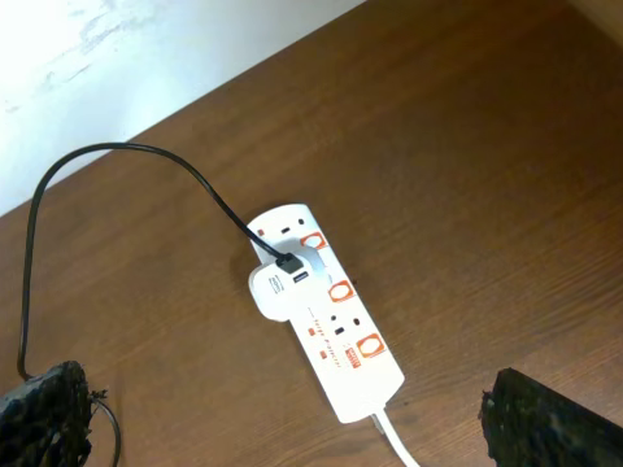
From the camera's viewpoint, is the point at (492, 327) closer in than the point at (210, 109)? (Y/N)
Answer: Y
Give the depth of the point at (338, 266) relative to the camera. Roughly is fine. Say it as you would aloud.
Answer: three hundred ninety-five millimetres
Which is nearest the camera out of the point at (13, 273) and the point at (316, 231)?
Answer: the point at (316, 231)
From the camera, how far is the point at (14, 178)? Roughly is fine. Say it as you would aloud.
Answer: four hundred sixty-three millimetres
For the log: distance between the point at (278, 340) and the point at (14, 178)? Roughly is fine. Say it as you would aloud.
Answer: three hundred fifty-four millimetres
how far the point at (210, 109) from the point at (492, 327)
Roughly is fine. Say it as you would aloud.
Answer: three hundred eighty-three millimetres
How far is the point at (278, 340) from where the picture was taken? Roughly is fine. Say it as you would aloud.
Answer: four hundred three millimetres
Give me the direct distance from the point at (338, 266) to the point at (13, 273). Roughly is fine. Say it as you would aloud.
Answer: three hundred eighty millimetres
